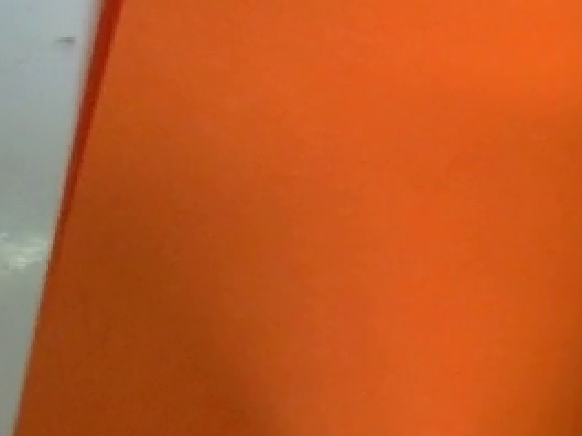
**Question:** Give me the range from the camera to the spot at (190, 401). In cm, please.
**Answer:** 9.3 centimeters.

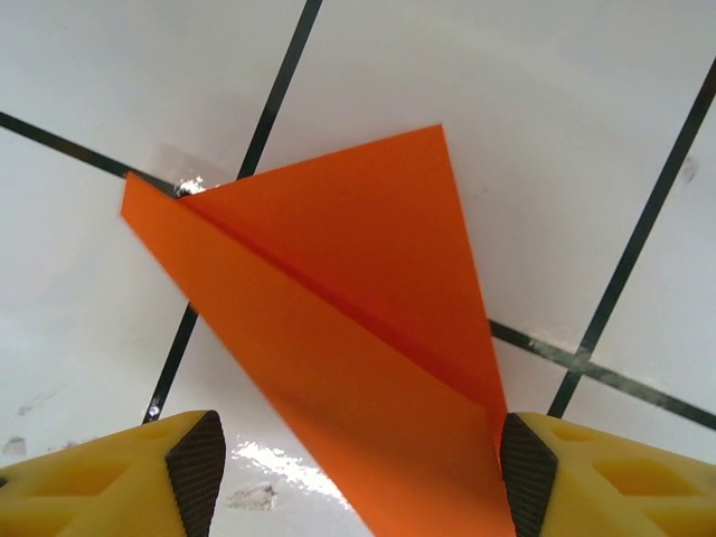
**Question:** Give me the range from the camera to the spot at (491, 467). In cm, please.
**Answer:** 11.1 centimeters.

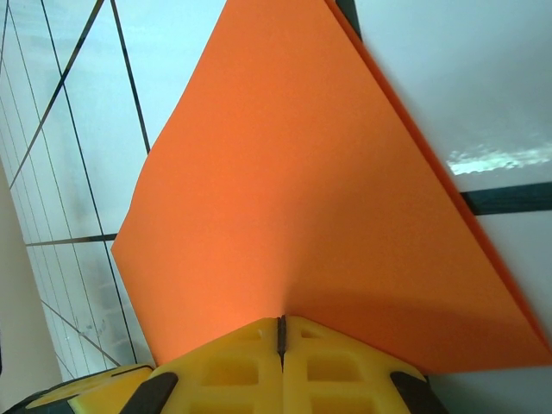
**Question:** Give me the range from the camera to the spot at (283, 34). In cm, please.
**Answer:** 7.4 centimeters.

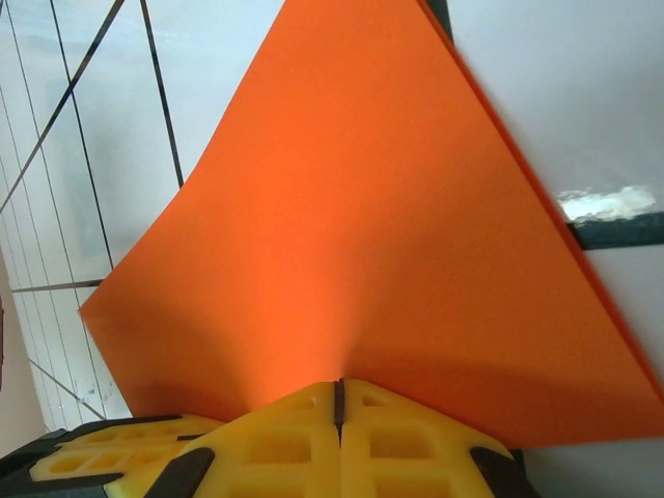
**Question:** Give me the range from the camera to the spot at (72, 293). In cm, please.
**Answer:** 29.3 centimeters.

